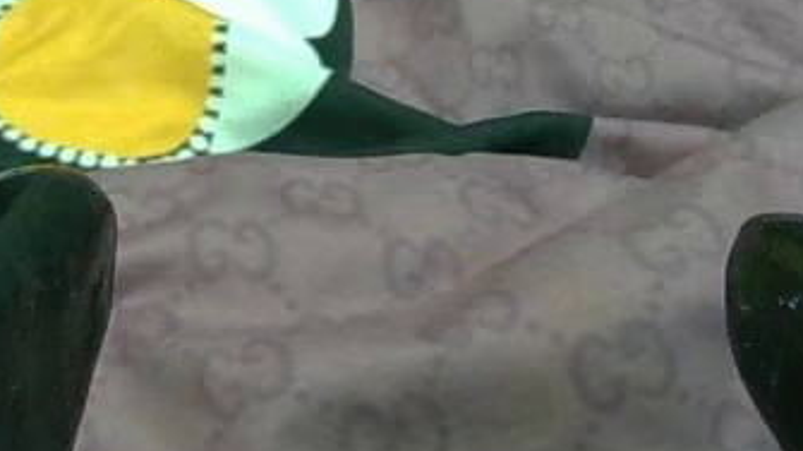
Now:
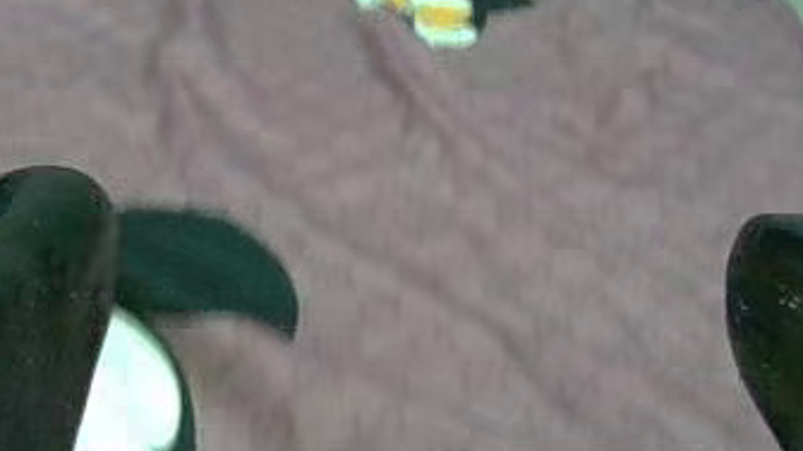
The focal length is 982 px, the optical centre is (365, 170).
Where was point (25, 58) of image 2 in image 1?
out of view
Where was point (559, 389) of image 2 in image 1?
[754, 14]
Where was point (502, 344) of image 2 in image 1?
out of view
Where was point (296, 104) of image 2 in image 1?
out of view
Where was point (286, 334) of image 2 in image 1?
out of view
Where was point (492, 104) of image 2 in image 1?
out of view
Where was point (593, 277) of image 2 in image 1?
out of view
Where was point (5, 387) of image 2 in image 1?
on the gripper
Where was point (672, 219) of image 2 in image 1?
out of view
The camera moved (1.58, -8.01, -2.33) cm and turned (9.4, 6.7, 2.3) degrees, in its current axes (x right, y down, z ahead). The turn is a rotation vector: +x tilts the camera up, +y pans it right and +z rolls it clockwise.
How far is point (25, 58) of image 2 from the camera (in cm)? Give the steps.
Same point in image 1: out of view, so can't triangulate
Depth ≈ 50.1 cm
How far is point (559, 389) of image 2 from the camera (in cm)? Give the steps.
Same point in image 1: (754, 14)
Lens distortion: small
Without the rotation = (754, 14) rotated by (-9.4, -6.7, -2.3) degrees = (619, 167)
Shift in y = 167 - 389 = -222 px
Pixels from centre = 167 - 170 = -3 px
Depth = (focal length · move down - pixels from centre · move ahead) / shift = (982 · (-8.01) - (-3) · (-2.33)) / (-222) = (-7865.82 - 6.99) / (-222) = -7872.81 / (-222) = 35.5 cm
